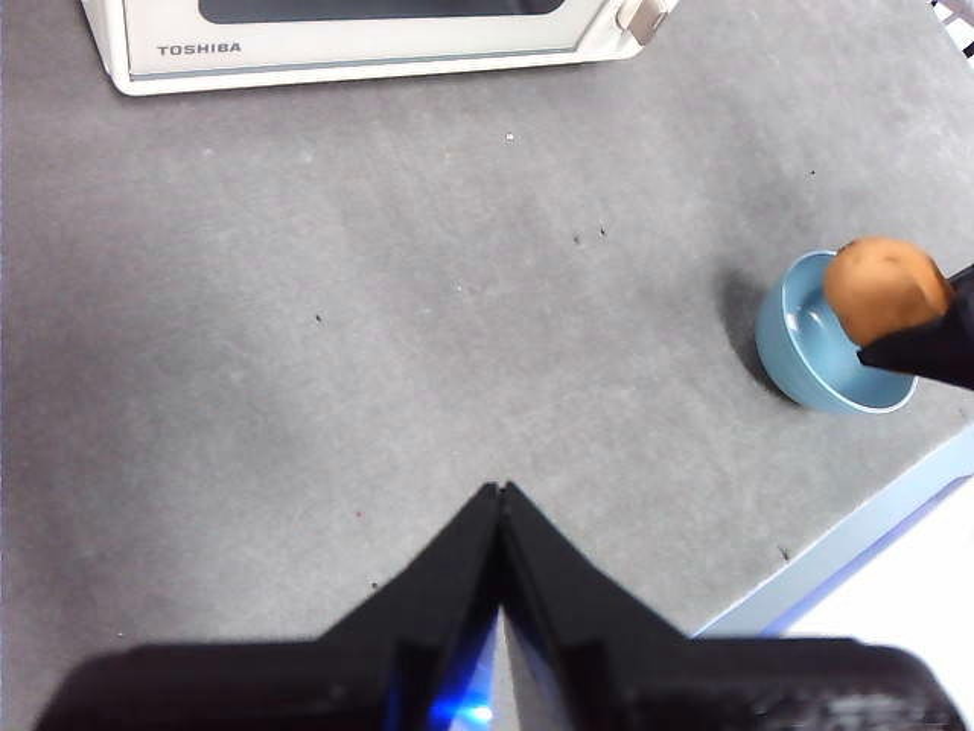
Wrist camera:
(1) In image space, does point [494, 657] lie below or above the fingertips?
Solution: Below.
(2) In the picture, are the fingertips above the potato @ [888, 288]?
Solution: No.
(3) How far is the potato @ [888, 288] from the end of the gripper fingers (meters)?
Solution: 0.320 meters.
